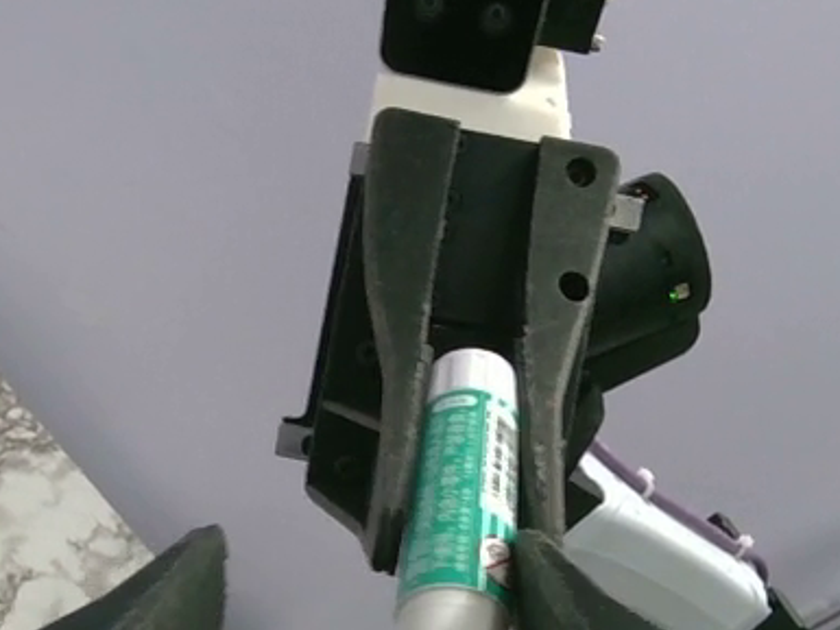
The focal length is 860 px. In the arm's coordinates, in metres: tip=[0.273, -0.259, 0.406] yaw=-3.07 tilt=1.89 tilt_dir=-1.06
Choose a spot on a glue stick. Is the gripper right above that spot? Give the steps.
Glue stick: at (454, 565)
Going straight down, the gripper lands at: (368, 548)
Error right in the picture ≈ 0.006 m
Error up in the picture ≈ -0.011 m
Picture right, in the arm's axes = (cos(yaw), sin(yaw)) = (cos(-3.07), sin(-3.07)) = (-0.997, -0.072)
Picture up, in the arm's axes = (-sin(yaw), cos(yaw)) = (0.072, -0.997)
Move = error right × picture right + error up × picture up = 0.006 × (-0.997, -0.072) + (-0.011) × (0.072, -0.997) = (-0.007, 0.011) m
Target = tip + move = (0.273, -0.259) + (-0.007, 0.011) = (0.266, -0.248) m
Length of the move = √((-0.007)² + 0.011²) = 0.013 m
Lined up (within 0.02 m)? 0.013 < 0.02, so yes
